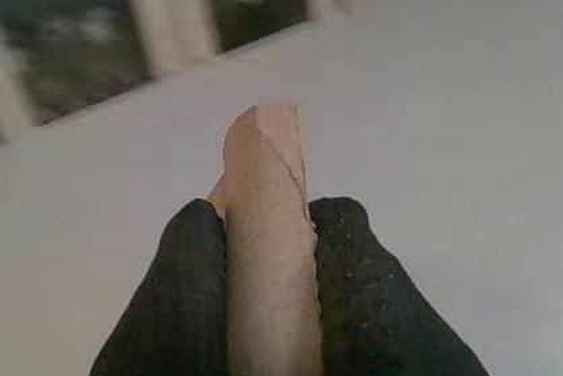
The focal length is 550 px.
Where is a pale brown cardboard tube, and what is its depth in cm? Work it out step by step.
Position in the image: (274, 313)
Endpoints: (228, 313), (318, 306)
Apparent size = √((318 - 228)² + (313 - 306)²) = 90 px
Actual size ≈ 1.2 cm
Depth = focal length · actual size / apparent size = 550 · 1.2 / 90 = 7.3 cm
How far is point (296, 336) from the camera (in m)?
0.07
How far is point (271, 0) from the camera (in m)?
0.99
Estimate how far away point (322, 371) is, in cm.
6.6
